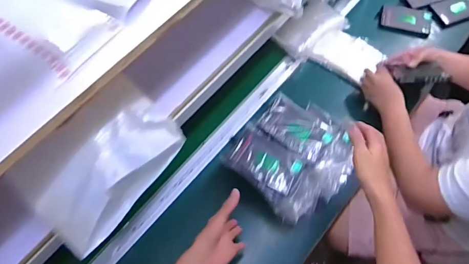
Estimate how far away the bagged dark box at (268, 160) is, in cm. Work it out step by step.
Opposite edges: (233, 142), (294, 182)
Physical size ≈ 14.3 cm
Apparent size = sqrt((294 - 233)^2 + (182 - 142)^2) = 73 px
Focal length ≈ 360 px
Depth = focal length * physical size / apparent size = 360 * 14.3 / 73 = 70.5 cm
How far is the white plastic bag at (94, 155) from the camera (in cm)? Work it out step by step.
Opposite edges: (43, 218), (155, 106)
Physical size ≈ 23.8 cm
Apparent size = sqrt((155 - 43)^2 + (218 - 106)^2) = 158 px
Depth = focal length * physical size / apparent size = 360 * 23.8 / 158 = 54.2 cm
